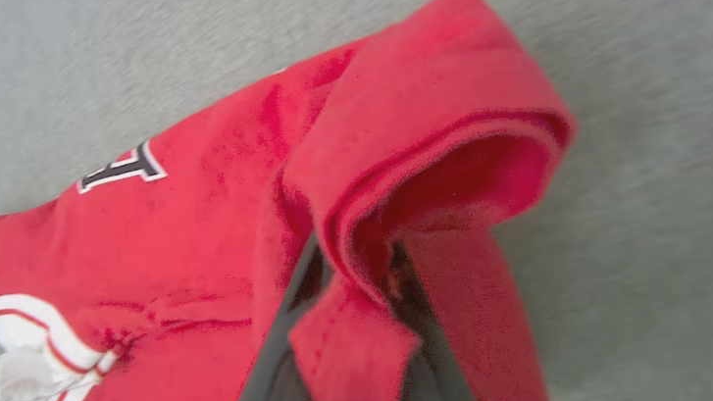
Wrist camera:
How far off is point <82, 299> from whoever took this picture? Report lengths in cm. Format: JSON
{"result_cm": 25.9}
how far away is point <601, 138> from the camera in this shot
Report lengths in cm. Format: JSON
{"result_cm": 13.7}
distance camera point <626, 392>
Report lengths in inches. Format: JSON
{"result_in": 5.3}
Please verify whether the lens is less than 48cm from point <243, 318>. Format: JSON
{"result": true}
